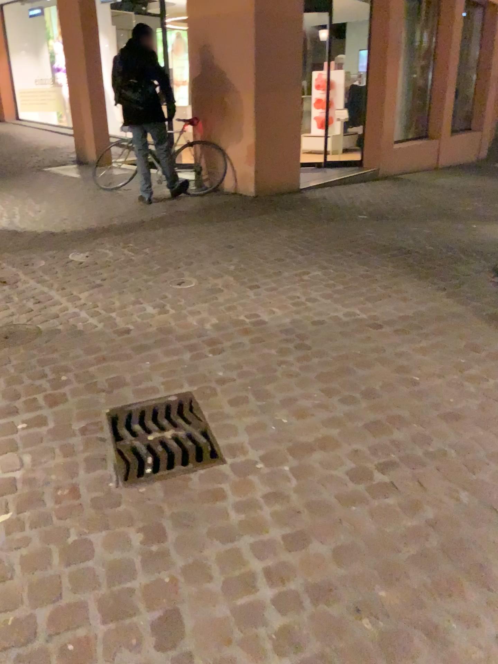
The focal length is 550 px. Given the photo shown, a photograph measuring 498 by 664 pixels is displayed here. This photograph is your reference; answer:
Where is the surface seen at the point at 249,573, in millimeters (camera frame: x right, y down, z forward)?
(3, 706, 1564)

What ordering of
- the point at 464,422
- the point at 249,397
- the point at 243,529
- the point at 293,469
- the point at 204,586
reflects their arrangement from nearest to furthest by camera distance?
the point at 204,586 < the point at 243,529 < the point at 293,469 < the point at 464,422 < the point at 249,397

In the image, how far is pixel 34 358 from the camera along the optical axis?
8.94 feet

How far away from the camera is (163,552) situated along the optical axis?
1.64m

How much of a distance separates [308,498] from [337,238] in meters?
3.13

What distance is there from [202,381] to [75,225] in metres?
2.99

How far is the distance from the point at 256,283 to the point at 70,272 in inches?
52.1

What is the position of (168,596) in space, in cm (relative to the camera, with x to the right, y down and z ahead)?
(-22, 74, 150)

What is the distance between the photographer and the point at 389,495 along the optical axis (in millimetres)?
1847

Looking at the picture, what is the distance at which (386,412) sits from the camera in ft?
7.56

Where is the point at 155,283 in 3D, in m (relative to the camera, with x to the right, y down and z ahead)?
(-0.62, -0.28, 3.70)

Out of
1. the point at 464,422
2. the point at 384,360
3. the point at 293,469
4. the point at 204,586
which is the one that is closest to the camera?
the point at 204,586

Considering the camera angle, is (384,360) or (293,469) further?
(384,360)

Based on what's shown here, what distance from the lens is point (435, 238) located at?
461cm

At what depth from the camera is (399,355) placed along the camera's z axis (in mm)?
2744

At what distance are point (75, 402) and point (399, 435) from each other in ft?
4.48

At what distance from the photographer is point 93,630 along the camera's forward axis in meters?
1.40

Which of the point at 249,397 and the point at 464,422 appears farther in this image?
the point at 249,397

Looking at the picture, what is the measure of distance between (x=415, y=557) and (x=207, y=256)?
2.98 metres

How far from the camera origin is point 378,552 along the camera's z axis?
1.63 m

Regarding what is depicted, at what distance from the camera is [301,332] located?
9.86 ft

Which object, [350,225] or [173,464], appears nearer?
[173,464]

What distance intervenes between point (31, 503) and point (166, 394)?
2.58 feet
